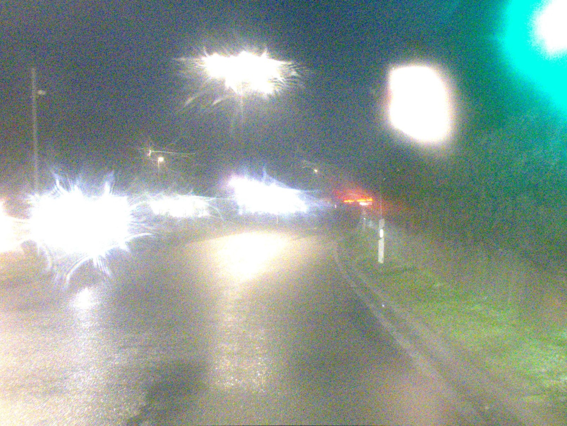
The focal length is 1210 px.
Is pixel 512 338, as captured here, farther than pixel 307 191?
No

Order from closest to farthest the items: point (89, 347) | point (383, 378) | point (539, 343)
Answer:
point (383, 378) → point (539, 343) → point (89, 347)

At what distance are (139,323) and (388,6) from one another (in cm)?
940

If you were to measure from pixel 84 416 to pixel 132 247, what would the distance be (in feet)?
93.6

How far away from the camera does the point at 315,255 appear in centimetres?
6909

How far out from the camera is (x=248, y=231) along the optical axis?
6902cm

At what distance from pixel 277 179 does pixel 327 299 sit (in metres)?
49.2

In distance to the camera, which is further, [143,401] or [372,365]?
[372,365]

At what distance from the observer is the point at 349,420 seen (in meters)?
8.78

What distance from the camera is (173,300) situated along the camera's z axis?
19.1m

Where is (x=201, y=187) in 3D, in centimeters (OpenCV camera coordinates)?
(-464, -144, 6885)

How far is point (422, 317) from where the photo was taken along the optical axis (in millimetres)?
15216

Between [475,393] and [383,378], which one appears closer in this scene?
[475,393]

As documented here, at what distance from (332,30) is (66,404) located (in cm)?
1448

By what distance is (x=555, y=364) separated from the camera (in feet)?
32.7

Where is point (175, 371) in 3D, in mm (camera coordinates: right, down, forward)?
(-994, 1445, 11194)

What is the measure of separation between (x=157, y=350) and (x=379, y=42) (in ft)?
37.5

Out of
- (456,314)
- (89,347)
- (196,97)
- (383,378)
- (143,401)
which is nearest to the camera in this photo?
(143,401)

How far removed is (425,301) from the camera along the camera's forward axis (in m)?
16.6

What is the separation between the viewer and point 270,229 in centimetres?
6907

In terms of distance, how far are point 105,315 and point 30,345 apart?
335cm

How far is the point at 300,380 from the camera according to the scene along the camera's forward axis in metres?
10.7

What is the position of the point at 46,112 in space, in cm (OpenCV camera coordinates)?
(-630, -264, 3224)
